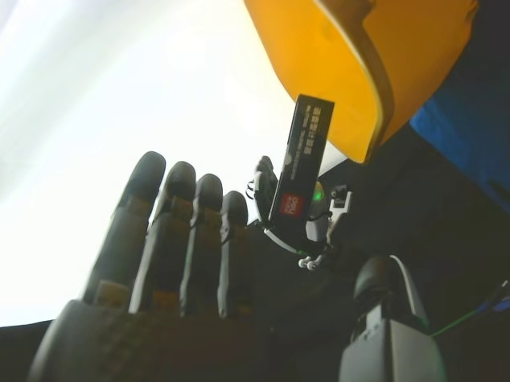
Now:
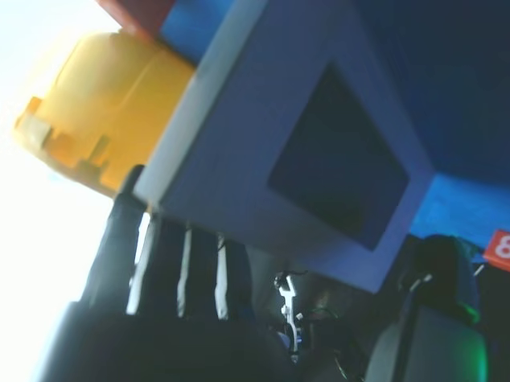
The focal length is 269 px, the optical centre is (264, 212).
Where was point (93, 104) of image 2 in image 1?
out of view
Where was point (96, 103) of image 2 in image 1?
out of view
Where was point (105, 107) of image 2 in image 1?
out of view
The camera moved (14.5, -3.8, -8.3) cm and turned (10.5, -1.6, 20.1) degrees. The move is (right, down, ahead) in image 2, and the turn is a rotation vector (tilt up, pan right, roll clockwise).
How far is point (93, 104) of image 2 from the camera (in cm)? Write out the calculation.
Match in image 1: out of view, so can't triangulate
Depth ≈ 14.8 cm
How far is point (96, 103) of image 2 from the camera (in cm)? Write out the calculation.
Match in image 1: out of view, so can't triangulate
Depth ≈ 14.8 cm
